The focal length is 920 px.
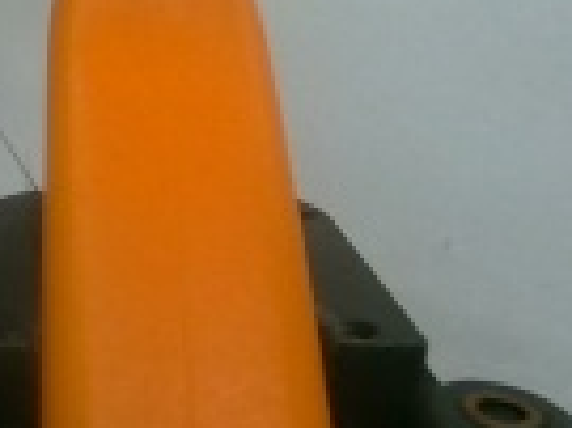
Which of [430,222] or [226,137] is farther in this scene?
[430,222]

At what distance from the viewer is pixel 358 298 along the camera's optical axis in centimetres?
8.9

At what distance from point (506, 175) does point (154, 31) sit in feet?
0.546

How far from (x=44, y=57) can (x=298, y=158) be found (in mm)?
96

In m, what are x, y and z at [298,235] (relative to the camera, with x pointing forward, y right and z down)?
(0.086, 0.001, 0.002)

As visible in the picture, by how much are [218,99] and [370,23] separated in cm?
20.7

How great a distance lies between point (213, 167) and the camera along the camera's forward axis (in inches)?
3.34

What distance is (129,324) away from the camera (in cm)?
7.5

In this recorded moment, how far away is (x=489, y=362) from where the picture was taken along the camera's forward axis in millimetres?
210

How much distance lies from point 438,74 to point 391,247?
63 millimetres

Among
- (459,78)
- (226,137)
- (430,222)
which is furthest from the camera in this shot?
(459,78)

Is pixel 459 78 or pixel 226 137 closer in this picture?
pixel 226 137

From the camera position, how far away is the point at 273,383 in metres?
0.074

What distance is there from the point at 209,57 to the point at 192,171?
0.014 m

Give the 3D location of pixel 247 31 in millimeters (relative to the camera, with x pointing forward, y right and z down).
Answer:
(95, -4, -18)

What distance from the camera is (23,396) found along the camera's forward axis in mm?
75

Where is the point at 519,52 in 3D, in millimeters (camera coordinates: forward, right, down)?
(275, 61, -44)

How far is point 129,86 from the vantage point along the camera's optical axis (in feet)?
0.289

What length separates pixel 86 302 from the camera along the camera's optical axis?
0.076 m

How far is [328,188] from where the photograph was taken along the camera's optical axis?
24.6 cm

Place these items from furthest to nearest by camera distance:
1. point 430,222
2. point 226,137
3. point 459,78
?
point 459,78 > point 430,222 > point 226,137

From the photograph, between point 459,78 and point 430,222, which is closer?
point 430,222

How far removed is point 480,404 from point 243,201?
0.025 metres
